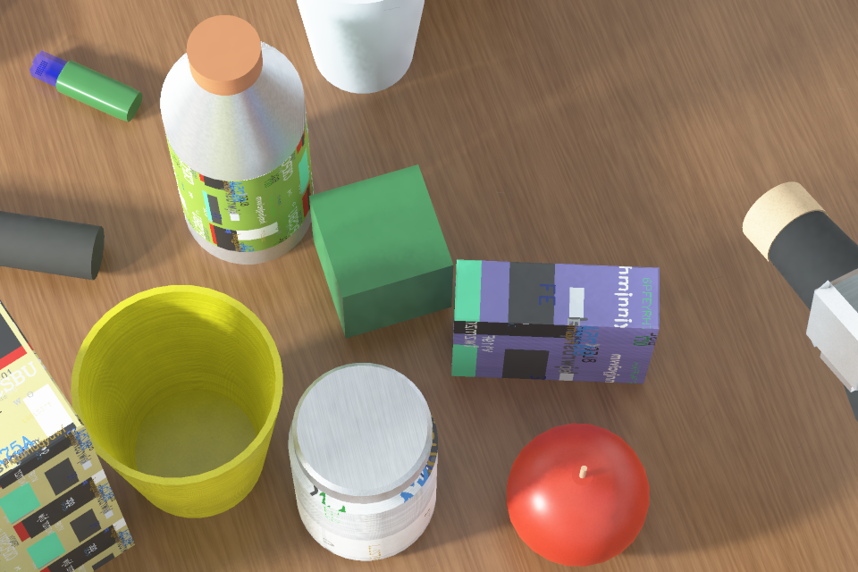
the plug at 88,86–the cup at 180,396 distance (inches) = 6
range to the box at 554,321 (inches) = 38
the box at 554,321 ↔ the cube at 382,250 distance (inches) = 3
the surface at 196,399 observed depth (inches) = 40
